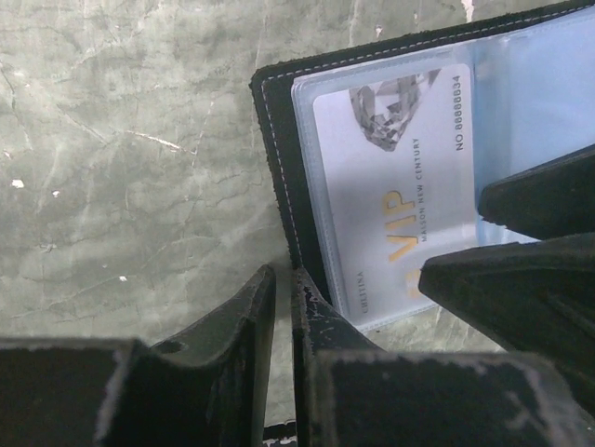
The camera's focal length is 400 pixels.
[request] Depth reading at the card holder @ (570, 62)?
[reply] 0.134 m.
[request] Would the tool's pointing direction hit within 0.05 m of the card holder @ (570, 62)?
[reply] Nope.
